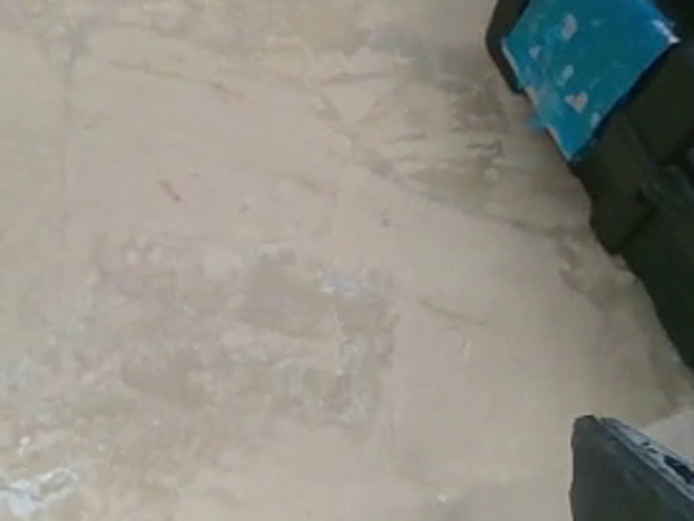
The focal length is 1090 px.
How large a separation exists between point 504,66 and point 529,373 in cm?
16.4

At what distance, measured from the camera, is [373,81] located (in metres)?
0.570

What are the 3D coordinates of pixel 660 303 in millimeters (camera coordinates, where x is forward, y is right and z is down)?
(526, 149, 20)

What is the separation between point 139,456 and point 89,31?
0.227 m

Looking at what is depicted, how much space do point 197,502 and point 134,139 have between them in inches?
7.17

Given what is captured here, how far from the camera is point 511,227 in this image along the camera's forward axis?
0.544 m

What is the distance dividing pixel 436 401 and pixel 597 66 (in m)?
0.164

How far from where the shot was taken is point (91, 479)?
457mm

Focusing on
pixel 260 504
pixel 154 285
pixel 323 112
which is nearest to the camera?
pixel 260 504

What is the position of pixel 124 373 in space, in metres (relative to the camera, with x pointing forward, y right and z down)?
(0.479, -0.100, 0.050)

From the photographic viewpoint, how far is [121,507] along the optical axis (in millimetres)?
454

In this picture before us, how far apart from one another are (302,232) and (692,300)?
0.597 feet

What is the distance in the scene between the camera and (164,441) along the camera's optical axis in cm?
46.9

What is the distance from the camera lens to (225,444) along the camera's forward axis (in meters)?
0.473

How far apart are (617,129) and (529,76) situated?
5.7 centimetres

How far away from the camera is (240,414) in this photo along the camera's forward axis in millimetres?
481

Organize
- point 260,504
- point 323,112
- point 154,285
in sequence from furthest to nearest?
point 323,112 > point 154,285 > point 260,504

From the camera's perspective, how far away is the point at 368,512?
47.1cm

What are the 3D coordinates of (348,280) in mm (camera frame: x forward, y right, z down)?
(517, 0, 10)

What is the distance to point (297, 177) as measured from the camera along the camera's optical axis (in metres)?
0.537

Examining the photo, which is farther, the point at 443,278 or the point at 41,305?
the point at 443,278

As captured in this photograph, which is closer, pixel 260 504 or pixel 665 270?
pixel 260 504

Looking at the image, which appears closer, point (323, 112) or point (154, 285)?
point (154, 285)
